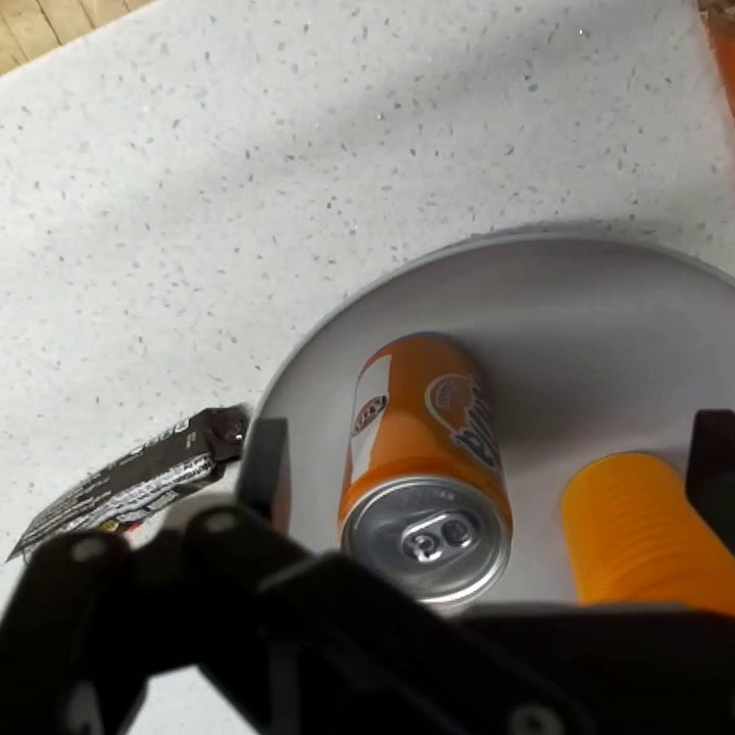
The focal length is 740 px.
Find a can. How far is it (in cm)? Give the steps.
Pixel: (425, 450)
Endpoints: (348, 458), (503, 480)
Size in pixels = √((503 - 348)² + (480 - 458)²) = 157 px
Actual size ≈ 5.2 cm
Distance from the camera = focal length × actual size / size in pixels = 740 × 5.2 / 157 = 24.5 cm
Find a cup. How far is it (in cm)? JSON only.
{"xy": [649, 542], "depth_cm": 28.1}
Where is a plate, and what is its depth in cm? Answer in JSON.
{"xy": [639, 348], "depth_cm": 31.4}
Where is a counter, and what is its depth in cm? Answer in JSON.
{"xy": [47, 256], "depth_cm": 31.1}
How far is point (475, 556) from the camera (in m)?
0.24
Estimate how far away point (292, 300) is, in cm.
31.6
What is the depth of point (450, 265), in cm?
29.9
